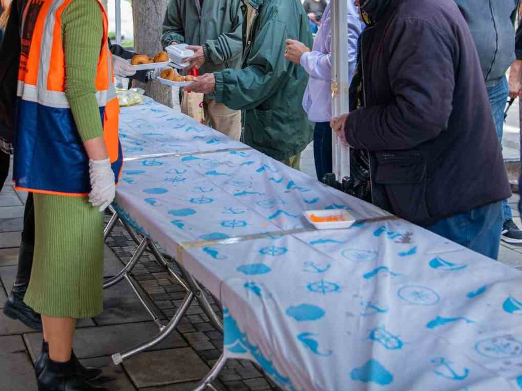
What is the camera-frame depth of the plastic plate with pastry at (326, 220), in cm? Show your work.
Edges: (306, 220), (354, 218)
Actual span across the view ≈ 14.9 cm
Apparent span = √((354 − 306)² + (220 − 218)²) = 48 px
Focal length ≈ 840 px
Distance = focal length × actual span / apparent span = 840 × 14.9 / 48 = 260.8 cm
